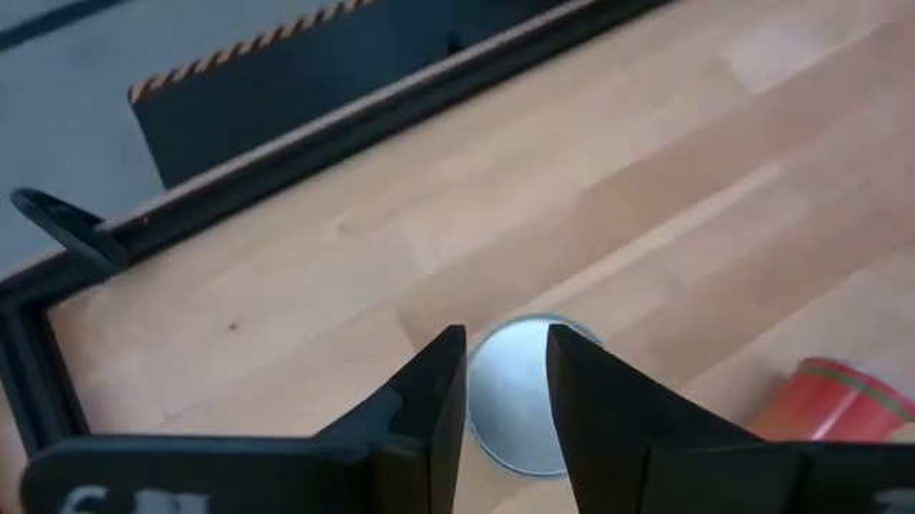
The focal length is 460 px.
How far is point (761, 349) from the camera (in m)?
0.298
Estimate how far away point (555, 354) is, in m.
0.096
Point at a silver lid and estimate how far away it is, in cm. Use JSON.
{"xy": [509, 414], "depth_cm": 18.8}
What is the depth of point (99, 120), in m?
1.196
